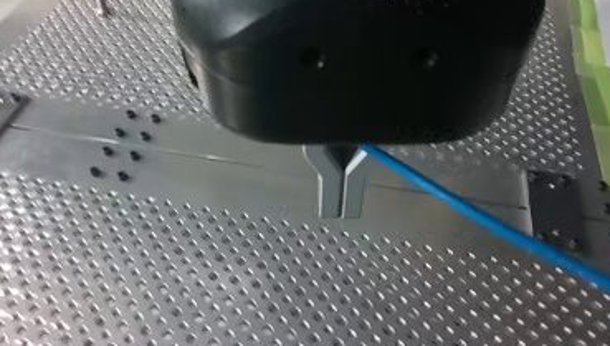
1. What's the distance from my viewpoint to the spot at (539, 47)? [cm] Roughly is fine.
70 cm.
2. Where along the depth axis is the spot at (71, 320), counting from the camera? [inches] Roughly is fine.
17 in.
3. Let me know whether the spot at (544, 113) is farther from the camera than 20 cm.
Yes.
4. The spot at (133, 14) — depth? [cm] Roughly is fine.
72 cm.
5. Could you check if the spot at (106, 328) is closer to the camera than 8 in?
No.
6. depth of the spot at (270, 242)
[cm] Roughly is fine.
48 cm.
